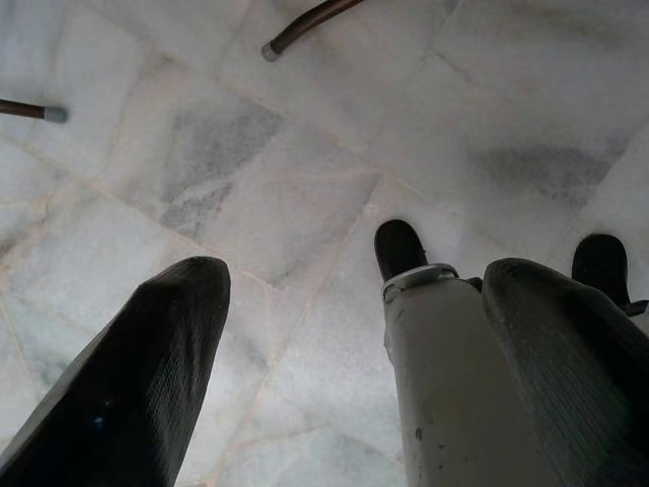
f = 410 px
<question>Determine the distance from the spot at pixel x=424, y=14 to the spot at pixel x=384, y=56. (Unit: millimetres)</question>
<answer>85 mm</answer>
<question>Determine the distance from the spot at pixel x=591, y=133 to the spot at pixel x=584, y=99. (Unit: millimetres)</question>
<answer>50 mm</answer>
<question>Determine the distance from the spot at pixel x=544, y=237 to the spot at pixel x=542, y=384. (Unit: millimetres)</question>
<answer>613 mm</answer>
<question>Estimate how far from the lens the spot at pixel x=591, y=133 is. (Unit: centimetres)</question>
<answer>61 cm</answer>
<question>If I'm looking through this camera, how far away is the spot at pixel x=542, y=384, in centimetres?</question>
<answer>8 cm</answer>
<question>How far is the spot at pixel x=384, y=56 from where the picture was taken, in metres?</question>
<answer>0.64 m</answer>
